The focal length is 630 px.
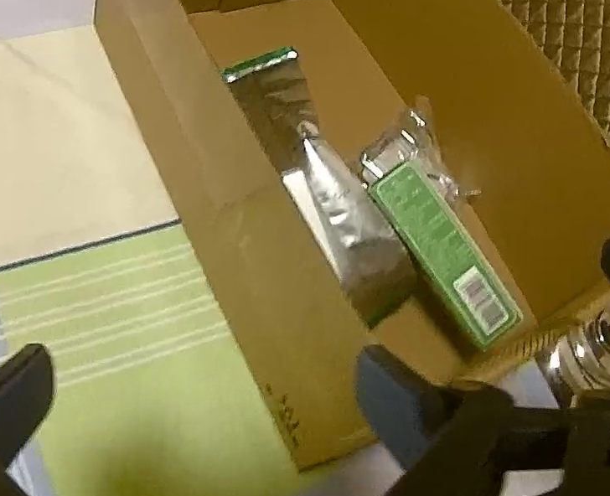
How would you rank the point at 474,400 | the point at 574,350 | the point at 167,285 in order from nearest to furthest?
1. the point at 474,400
2. the point at 167,285
3. the point at 574,350

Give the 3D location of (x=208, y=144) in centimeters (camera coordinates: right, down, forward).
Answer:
(-4.6, -4.9, 29.3)

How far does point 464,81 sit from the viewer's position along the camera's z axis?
0.420 m

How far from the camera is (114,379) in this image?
0.315 meters

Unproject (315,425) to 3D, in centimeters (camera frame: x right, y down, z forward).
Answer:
(0.6, 8.3, 28.7)

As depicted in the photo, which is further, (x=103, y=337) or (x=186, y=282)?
(x=186, y=282)

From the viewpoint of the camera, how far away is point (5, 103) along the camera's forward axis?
1.192 feet

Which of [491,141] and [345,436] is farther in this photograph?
[491,141]

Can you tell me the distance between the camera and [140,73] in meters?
0.352

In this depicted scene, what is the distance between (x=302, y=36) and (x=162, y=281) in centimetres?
24.1

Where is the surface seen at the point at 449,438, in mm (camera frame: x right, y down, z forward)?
(22, 28, 87)

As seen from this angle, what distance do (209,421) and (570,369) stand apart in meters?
0.480

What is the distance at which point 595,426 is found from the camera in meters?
0.088

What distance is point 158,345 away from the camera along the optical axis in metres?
0.332

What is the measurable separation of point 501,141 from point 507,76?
4.6cm

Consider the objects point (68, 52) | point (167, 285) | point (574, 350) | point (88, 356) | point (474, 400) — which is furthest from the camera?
point (574, 350)

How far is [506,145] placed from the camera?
0.405 metres

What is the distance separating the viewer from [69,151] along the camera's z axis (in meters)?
0.366

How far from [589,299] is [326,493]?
174 mm

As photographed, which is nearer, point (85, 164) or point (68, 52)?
point (85, 164)

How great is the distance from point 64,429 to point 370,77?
13.56 inches

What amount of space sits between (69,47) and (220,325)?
22.4cm

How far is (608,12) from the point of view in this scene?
0.668m
